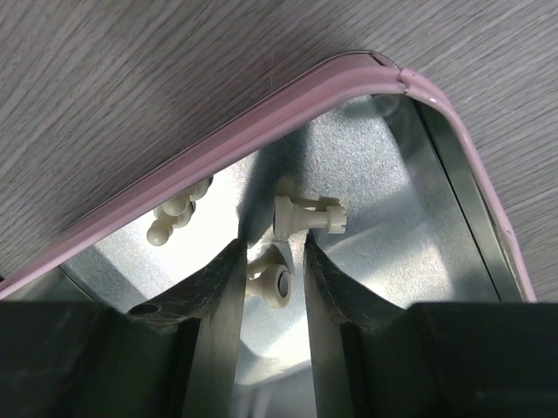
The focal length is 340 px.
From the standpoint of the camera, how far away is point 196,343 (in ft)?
0.194

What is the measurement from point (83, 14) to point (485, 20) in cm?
13.4

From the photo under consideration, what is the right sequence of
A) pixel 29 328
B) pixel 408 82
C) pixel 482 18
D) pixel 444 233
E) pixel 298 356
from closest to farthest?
pixel 29 328 < pixel 408 82 < pixel 482 18 < pixel 444 233 < pixel 298 356

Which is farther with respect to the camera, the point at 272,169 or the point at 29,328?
the point at 272,169

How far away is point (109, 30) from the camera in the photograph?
0.120m

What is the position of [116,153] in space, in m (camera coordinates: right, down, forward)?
(-0.069, -0.023, 0.143)

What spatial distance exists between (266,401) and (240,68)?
0.195 m

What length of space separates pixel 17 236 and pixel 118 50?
11.4 cm

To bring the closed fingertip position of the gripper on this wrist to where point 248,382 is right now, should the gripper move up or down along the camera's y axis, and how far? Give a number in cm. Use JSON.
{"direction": "down", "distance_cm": 8.7}

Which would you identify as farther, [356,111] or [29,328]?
[356,111]

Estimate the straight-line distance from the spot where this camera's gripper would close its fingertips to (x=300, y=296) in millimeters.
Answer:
33

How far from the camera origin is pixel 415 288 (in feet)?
0.515

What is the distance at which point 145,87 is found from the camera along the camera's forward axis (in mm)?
128

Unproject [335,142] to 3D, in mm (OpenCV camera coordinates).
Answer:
(20, -25, 128)

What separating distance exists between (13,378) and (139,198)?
0.222ft

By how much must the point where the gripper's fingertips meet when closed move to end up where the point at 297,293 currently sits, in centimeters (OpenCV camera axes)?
(1.1, 2.4, 1.7)

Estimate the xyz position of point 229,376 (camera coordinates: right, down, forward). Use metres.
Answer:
(-0.015, 0.049, 0.099)

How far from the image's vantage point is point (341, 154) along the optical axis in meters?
0.130

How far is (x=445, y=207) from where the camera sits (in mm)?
135

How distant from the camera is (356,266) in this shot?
0.507ft

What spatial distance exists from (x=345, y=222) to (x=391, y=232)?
25mm

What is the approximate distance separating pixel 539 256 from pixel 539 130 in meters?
0.057

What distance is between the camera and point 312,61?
11.8 centimetres

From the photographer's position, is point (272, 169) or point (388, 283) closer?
point (272, 169)

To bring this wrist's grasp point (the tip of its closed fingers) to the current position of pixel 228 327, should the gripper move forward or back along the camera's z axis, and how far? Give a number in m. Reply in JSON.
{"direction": "back", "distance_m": 0.054}

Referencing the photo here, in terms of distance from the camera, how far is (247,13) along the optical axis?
113mm

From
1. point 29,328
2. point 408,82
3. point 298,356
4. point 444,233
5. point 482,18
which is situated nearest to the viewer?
point 29,328
